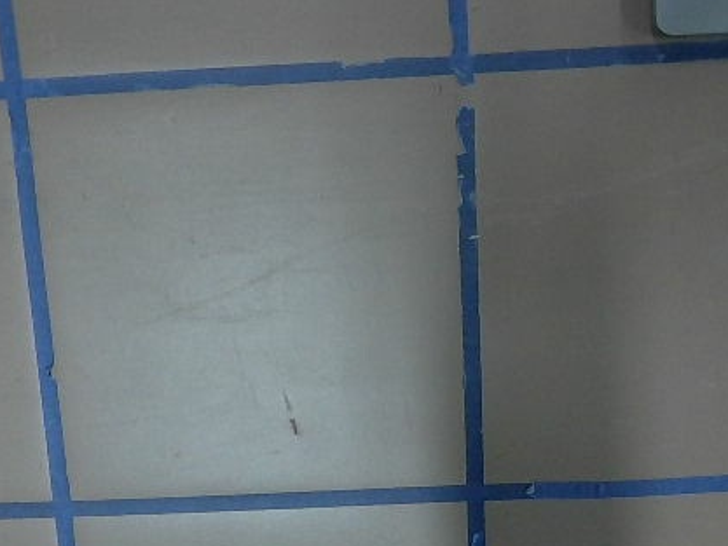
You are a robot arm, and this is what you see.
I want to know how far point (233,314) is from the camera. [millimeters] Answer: 455 millimeters
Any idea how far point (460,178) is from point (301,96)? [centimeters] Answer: 9.6 centimeters
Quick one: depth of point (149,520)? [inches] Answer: 18.6 inches
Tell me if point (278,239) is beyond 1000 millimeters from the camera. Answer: no
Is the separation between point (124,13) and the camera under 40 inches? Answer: yes
